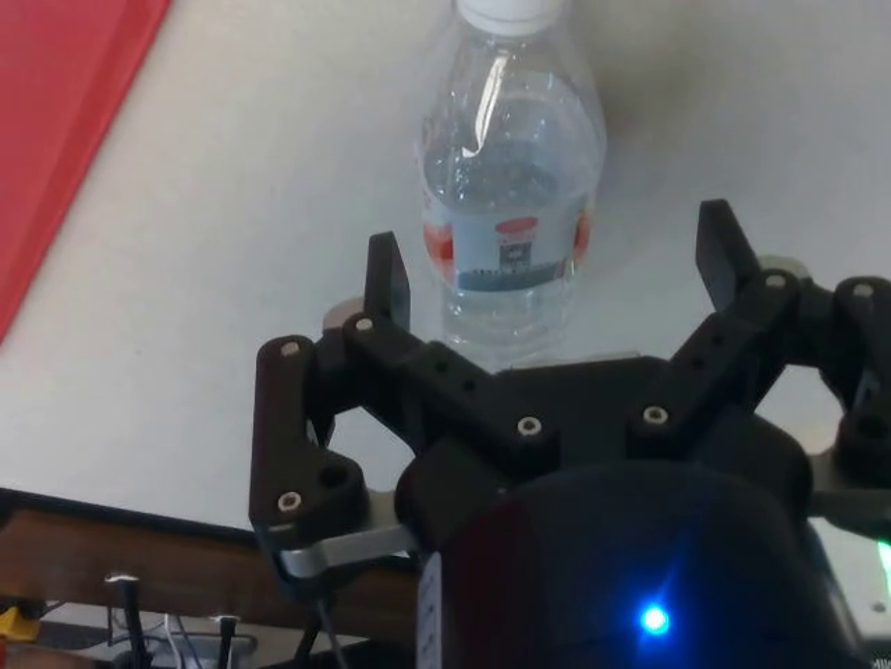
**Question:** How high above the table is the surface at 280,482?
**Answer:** 182 mm

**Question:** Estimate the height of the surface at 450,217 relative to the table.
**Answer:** 60 mm

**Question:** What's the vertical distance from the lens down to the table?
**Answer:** 231 mm

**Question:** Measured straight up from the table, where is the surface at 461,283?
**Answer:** 62 mm

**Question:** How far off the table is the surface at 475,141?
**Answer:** 53 mm

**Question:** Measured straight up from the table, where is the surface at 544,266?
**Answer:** 61 mm

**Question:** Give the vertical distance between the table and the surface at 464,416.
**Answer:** 172 mm

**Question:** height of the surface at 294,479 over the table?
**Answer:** 181 mm

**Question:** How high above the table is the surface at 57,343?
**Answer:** 0 mm

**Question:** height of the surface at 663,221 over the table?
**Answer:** 0 mm

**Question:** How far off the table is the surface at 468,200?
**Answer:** 60 mm

